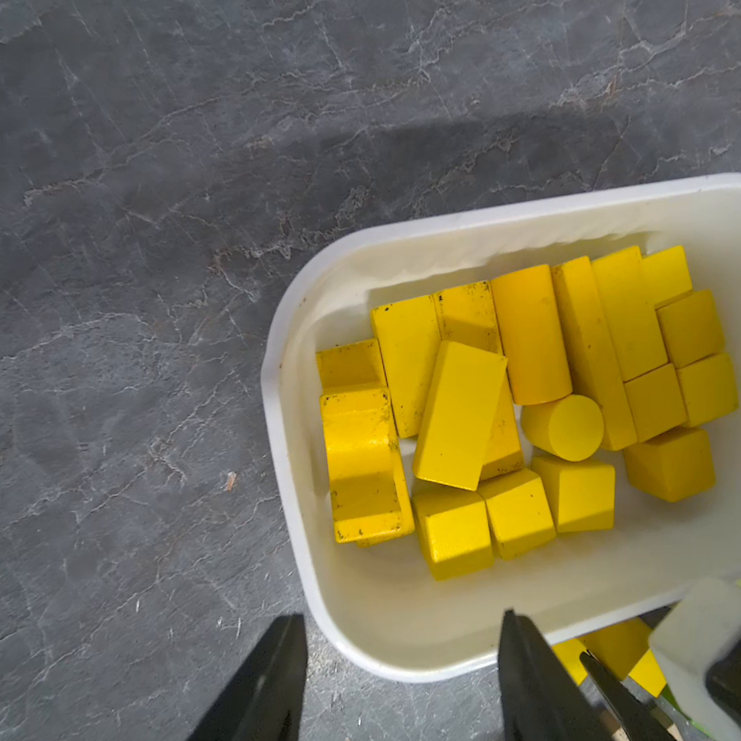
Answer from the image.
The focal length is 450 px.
From the wrist camera view, how far is the white plastic tub at (417, 628) from the fingertips (inches)? Number only.

4.1

